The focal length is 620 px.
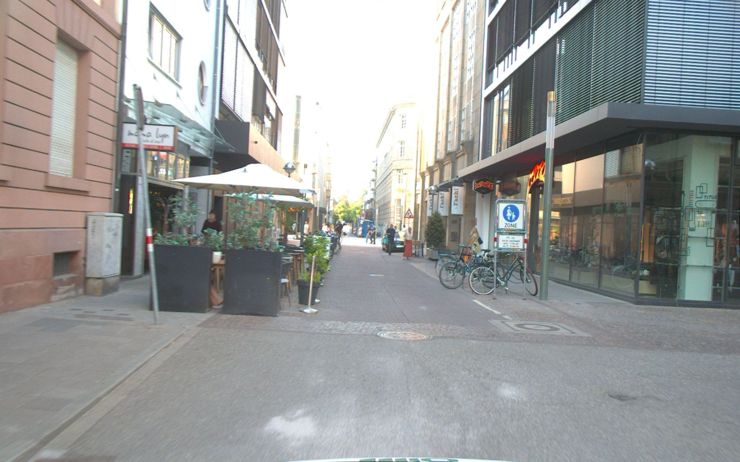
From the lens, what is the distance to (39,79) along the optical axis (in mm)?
9002

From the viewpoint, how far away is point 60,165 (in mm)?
10367

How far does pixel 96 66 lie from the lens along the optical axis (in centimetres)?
1113

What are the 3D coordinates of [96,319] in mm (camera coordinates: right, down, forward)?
(-3871, 1219, 8626)

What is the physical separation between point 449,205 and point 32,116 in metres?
30.6

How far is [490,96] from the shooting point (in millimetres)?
28949

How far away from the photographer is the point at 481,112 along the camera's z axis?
3031cm

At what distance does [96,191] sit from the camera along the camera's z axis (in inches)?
448

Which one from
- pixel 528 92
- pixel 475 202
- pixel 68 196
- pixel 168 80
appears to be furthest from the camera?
pixel 475 202

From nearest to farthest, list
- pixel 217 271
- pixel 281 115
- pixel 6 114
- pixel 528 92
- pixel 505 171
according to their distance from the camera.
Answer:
pixel 6 114 < pixel 217 271 < pixel 528 92 < pixel 505 171 < pixel 281 115

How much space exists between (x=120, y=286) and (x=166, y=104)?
4942 mm

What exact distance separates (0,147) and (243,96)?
17906mm

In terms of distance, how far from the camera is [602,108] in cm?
1359

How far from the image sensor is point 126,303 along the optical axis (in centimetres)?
1035

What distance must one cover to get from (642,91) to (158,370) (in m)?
11.9

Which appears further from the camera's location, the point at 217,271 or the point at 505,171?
the point at 505,171

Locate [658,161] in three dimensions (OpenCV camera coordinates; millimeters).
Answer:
(7331, -1625, 16129)

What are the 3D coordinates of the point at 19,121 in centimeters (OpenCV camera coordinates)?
(-492, -139, 858)

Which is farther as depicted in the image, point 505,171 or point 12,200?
point 505,171

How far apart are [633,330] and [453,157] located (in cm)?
2782

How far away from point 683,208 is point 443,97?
32.9 metres

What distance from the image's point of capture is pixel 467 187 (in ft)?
108

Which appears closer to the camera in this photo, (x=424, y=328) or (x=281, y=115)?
(x=424, y=328)
